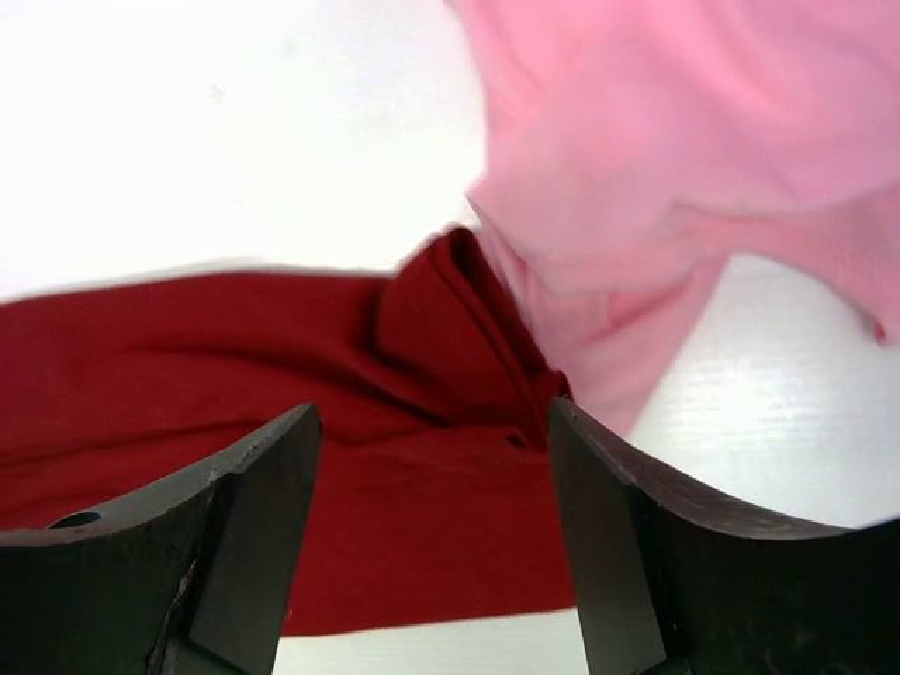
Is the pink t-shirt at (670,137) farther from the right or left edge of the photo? Left.
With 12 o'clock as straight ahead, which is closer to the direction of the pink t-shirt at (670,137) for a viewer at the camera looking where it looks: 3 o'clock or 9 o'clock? 3 o'clock.
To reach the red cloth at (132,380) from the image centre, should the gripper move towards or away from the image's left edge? Towards.
